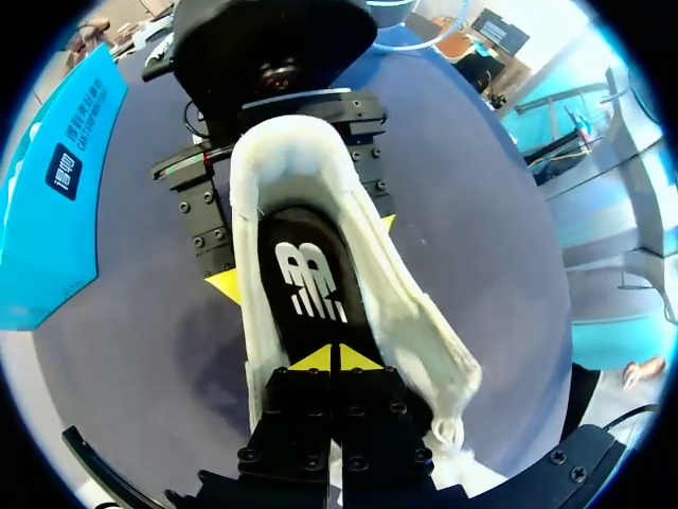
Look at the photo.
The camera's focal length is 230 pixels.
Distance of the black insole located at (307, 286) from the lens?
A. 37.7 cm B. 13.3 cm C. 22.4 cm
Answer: B
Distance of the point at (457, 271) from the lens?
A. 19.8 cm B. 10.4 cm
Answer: A
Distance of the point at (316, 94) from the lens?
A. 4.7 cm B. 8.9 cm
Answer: B
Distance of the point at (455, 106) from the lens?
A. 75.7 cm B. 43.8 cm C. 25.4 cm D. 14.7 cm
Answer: C
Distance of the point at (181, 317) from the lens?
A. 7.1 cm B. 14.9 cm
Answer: B
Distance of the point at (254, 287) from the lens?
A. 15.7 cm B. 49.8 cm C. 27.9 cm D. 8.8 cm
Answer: D
